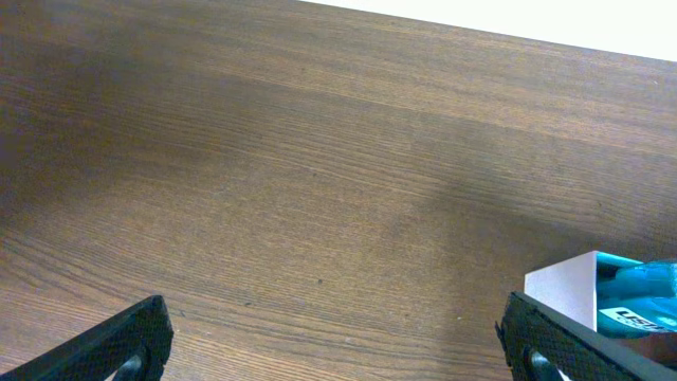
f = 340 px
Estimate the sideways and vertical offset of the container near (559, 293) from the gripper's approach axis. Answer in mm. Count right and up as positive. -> [169, -113]
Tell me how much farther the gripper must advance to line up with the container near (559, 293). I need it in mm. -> 130
